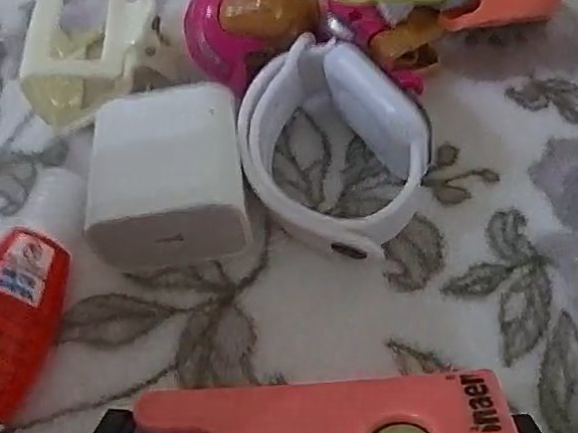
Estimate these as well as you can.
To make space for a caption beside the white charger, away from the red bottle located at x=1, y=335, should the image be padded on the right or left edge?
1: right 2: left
1
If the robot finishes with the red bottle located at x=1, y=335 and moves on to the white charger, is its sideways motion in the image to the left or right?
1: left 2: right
2
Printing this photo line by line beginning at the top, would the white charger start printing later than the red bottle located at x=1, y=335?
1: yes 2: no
2
